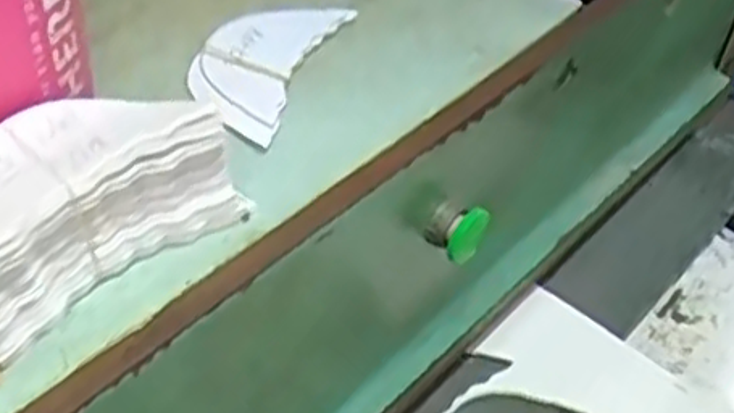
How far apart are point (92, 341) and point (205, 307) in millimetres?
55

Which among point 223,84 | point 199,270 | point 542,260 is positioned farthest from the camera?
point 542,260

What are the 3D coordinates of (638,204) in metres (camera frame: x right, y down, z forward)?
(0.277, -0.002, 0.979)

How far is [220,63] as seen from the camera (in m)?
0.596

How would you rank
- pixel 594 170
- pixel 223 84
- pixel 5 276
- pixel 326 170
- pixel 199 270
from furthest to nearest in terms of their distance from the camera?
pixel 594 170 > pixel 223 84 > pixel 326 170 > pixel 199 270 > pixel 5 276

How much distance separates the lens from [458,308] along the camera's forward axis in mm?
727

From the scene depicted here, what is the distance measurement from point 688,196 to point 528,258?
295 millimetres

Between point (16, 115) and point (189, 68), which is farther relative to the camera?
point (189, 68)

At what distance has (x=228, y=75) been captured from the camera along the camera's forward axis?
0.587m

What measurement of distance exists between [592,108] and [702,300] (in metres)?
0.205

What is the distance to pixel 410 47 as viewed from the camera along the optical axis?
2.061 feet

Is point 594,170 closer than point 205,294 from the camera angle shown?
No

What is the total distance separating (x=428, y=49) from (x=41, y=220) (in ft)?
1.037

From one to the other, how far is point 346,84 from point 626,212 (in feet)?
1.571

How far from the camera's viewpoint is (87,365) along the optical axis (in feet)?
1.377

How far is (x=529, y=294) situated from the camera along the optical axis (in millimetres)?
809

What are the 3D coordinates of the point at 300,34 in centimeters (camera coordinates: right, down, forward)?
(-4.4, -11.3, 62.5)

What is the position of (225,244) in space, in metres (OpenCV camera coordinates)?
(-0.073, 0.020, 0.488)

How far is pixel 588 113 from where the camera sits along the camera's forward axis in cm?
84.4

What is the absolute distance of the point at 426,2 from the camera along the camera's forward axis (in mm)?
679

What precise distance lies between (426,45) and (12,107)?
28.3cm

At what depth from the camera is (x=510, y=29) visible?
656mm

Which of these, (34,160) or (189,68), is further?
(189,68)
